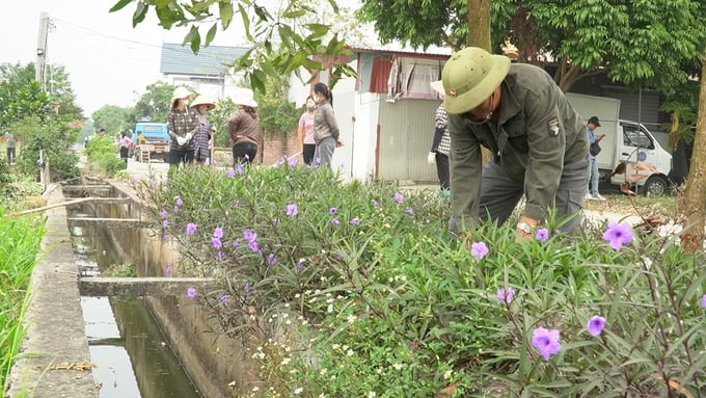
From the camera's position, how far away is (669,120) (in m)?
21.4

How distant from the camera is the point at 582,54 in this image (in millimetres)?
16438

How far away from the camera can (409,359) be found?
264cm

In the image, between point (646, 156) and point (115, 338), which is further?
point (646, 156)

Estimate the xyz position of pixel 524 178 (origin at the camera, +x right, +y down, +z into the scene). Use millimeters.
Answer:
(849, -103, 4070)

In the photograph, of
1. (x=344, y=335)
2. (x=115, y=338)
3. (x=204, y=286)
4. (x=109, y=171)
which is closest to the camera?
(x=344, y=335)

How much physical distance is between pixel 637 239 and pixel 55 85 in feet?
191

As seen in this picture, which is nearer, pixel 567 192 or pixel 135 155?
pixel 567 192

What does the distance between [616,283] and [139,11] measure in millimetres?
1949

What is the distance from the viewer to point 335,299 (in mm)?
3381

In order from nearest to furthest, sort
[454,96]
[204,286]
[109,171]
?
1. [454,96]
2. [204,286]
3. [109,171]

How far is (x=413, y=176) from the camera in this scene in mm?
21812

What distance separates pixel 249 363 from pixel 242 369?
308mm

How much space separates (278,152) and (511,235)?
27144mm

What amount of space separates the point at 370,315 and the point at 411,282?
0.20 m

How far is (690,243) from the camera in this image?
4.65 meters

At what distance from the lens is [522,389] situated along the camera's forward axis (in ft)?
7.18

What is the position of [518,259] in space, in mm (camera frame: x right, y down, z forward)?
(639, 233, 3182)

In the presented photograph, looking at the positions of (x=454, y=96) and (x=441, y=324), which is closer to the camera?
(x=441, y=324)

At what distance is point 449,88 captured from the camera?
363 centimetres

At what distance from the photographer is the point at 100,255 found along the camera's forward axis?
1185cm

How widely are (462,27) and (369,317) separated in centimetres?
1463

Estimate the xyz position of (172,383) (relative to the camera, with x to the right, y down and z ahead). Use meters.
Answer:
(-1.33, 1.37, 6.09)
